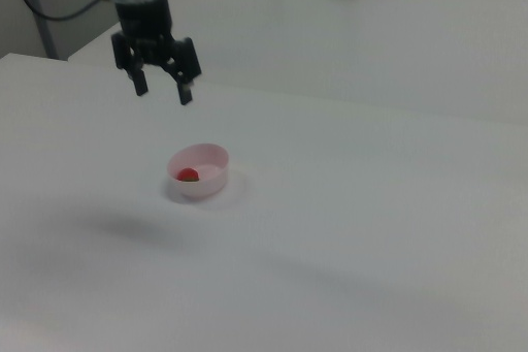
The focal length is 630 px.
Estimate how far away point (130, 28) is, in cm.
89.2
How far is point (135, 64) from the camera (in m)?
0.96
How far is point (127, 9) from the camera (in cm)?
87.8
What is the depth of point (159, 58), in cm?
91.8
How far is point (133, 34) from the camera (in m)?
0.90
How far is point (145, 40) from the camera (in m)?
0.93
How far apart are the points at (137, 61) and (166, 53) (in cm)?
6.2
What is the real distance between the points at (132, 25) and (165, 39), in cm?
5.1
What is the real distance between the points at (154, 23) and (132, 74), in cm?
12.9
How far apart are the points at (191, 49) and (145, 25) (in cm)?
7.3
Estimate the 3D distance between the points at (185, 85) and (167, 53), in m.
0.05
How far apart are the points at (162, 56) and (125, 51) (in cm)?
8.8
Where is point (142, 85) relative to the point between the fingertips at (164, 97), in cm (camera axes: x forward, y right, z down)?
1.8, -3.7, -2.0
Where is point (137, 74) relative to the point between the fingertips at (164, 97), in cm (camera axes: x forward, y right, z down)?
0.4, -4.3, -3.6
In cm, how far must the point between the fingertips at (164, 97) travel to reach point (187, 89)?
6.2
